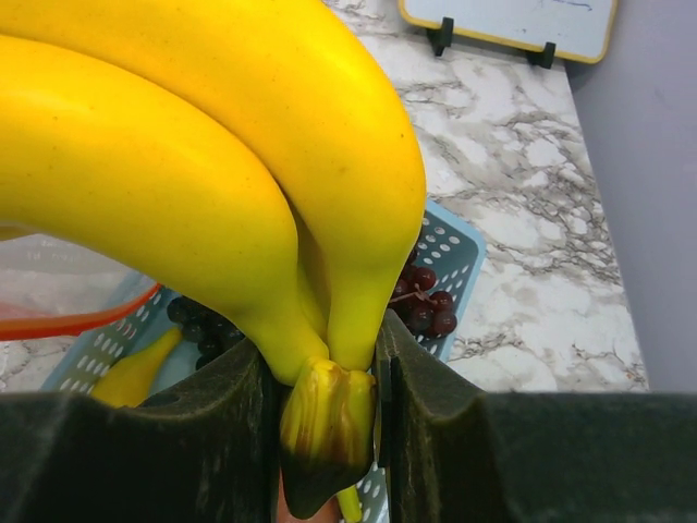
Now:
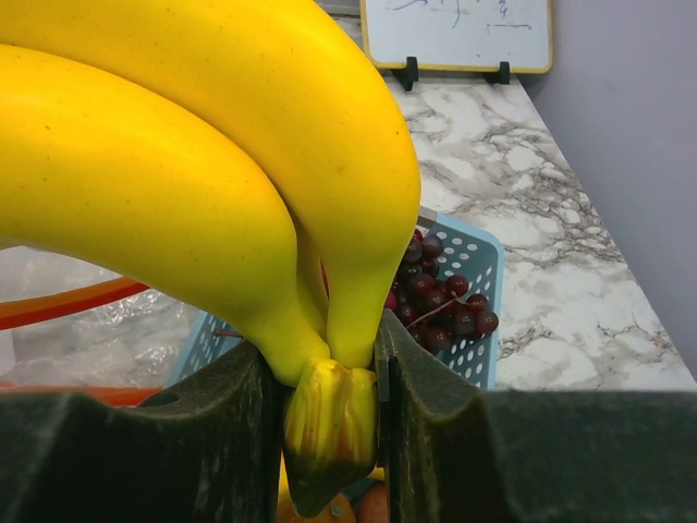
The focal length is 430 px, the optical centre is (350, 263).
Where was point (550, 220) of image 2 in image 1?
[554, 226]
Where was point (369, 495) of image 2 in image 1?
hidden
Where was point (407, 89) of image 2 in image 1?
[437, 54]
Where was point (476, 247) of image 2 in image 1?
[458, 241]
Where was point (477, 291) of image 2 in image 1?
[447, 287]
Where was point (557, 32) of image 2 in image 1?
[619, 19]
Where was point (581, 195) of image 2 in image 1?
[595, 205]
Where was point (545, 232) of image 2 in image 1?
[545, 237]
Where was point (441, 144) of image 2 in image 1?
[459, 121]
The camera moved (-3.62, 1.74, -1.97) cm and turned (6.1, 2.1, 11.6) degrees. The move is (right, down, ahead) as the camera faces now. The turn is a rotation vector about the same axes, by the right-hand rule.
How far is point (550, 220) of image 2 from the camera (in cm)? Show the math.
Match in image 1: (554, 226)
Lens distortion: small
Without the rotation = (554, 226) rotated by (-6.1, -2.1, -11.6) degrees = (527, 234)
Shift in x = 527 - 550 = -23 px
Pixels from centre = 527 - 350 = 177 px
Depth = (focal length * move right - pixels from centre * move ahead) / shift = (430 * (-3.62) - 177 * (-1.97)) / (-23) = (-1556.6 - (-348.69)) / (-23) = -1207.91 / (-23) = 52.5 cm
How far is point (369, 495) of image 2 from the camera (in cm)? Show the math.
Match in image 1: hidden, so can't triangulate
Depth ~ 29.1 cm
